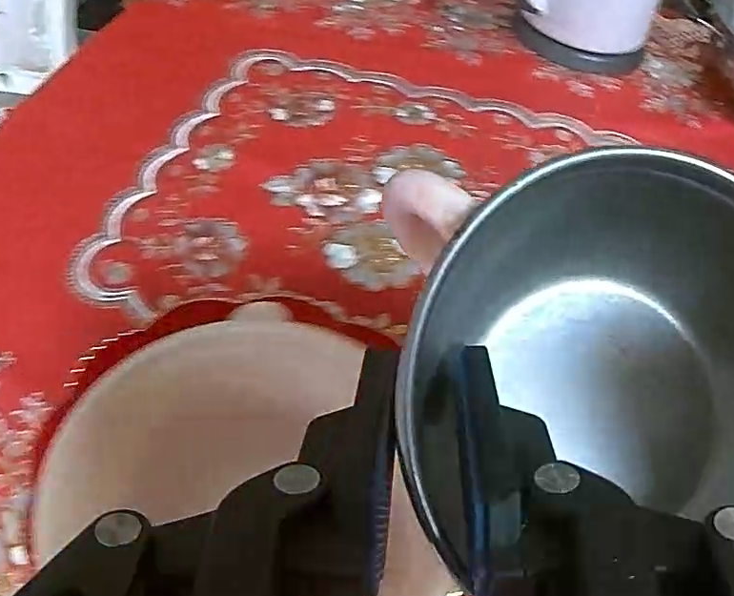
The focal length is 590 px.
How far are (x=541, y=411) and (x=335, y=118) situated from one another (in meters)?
0.343

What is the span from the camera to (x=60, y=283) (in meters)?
0.339

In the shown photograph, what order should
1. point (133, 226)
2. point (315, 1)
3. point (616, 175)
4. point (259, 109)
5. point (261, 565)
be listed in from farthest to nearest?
1. point (315, 1)
2. point (259, 109)
3. point (133, 226)
4. point (616, 175)
5. point (261, 565)

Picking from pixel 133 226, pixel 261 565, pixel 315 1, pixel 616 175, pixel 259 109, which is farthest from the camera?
pixel 315 1

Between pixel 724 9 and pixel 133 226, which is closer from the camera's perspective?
pixel 133 226

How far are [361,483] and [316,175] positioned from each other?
330 mm

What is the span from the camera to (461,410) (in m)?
0.102

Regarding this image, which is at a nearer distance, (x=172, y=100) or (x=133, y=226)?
(x=133, y=226)

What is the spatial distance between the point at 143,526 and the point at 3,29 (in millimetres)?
972

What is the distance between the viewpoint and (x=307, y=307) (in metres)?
0.336

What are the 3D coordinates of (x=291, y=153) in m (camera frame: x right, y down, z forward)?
(-0.055, -0.101, 0.406)

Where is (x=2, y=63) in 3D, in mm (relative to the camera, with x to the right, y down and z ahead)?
(-628, -363, 797)

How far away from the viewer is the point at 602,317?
0.136 m

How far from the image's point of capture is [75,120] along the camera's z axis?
424 mm

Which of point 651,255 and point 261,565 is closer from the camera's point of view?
point 261,565

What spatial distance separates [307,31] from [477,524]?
1.657 ft

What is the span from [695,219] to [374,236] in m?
0.258

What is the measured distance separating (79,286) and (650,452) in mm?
326

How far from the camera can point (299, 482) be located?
0.275 ft

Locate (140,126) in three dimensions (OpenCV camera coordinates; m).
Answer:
(-0.179, -0.128, 0.422)

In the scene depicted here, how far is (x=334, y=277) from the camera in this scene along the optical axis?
1.145 feet

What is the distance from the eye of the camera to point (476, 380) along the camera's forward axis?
0.108 meters

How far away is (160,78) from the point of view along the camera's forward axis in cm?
45.5
